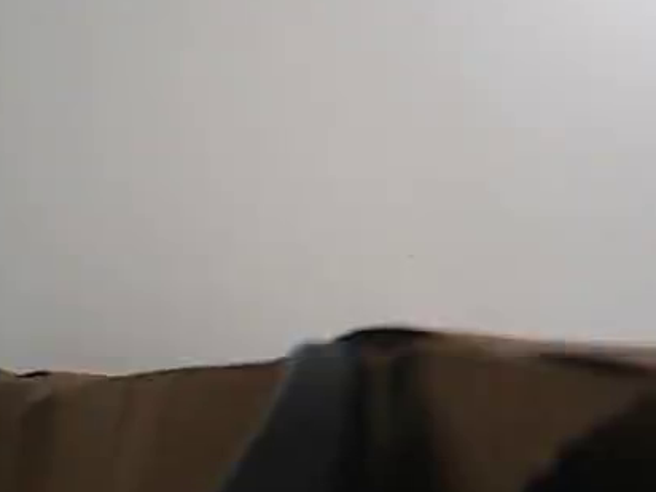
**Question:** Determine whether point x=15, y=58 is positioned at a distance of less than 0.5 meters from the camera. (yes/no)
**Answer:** Yes

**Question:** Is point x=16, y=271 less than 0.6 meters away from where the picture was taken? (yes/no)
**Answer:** Yes

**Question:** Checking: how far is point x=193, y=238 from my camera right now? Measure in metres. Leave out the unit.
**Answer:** 0.353

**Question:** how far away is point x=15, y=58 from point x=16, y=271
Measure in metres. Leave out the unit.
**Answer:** 0.050

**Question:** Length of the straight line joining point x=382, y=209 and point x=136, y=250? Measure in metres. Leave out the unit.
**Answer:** 0.066

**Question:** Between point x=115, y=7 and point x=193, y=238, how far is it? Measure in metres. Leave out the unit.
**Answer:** 0.059

